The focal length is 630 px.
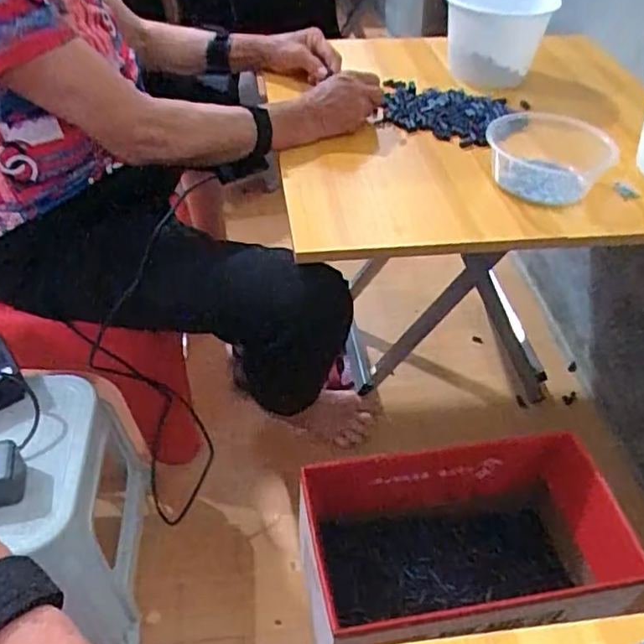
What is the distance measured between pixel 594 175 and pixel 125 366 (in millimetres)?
673

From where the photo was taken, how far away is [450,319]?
1294 mm

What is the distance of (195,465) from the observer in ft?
3.503

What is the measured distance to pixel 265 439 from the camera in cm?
115.0

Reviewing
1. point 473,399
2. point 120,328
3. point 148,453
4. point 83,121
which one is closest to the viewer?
point 83,121

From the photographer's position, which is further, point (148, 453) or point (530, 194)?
point (148, 453)

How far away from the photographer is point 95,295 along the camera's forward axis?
0.860 metres

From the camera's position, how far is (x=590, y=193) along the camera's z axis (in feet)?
2.552

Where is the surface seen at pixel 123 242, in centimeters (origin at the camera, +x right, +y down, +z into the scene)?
(-26.2, -10.5, 83.0)

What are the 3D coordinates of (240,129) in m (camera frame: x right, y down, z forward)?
(-0.105, -0.246, 0.801)

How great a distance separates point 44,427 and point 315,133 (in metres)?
0.558

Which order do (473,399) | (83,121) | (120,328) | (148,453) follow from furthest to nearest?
(473,399) → (148,453) → (120,328) → (83,121)

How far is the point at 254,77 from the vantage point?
3.638 ft

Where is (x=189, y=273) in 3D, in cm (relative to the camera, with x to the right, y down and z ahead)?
(-17.3, -6.3, 82.4)

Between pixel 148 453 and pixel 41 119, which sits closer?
pixel 41 119

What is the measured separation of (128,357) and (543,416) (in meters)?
0.765

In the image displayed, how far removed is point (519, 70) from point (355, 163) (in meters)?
0.344

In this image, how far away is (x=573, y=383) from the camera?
1265 millimetres

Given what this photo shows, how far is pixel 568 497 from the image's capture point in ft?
2.828

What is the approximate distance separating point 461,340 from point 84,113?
2.831 feet

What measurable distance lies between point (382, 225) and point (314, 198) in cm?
11.5

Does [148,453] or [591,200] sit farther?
[148,453]

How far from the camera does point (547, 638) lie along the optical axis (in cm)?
39.2
